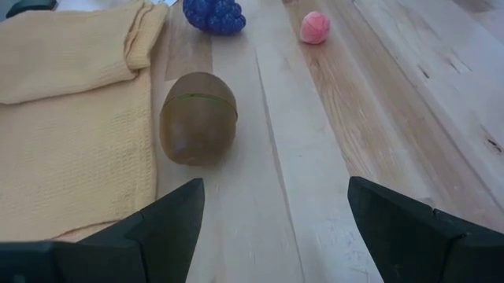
* **object width the brown kiwi:** 1.9 inches
